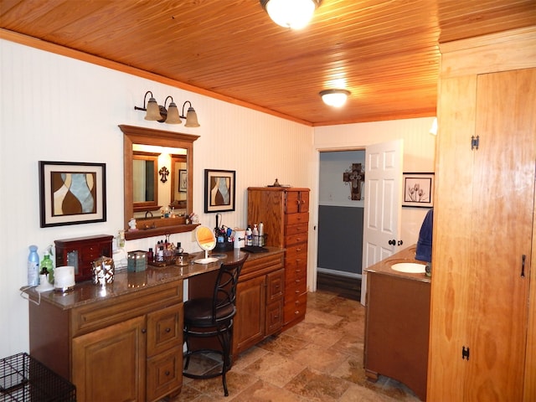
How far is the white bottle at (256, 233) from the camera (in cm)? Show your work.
Edge pixels: (257, 224), (256, 246)
Actual size ≈ 23.5 cm
Size in pixels = √((257 - 256)² + (246 - 224)²) = 22 px
Focal length ≈ 360 px
Distance = focal length × actual size / size in pixels = 360 × 23.5 / 22 = 384.5 cm
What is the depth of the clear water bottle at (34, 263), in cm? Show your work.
Edge pixels: (33, 245), (33, 286)
Actual size ≈ 25.7 cm
Size in pixels = 286 - 245 = 41 px
Distance = focal length × actual size / size in pixels = 360 × 25.7 / 41 = 225.7 cm
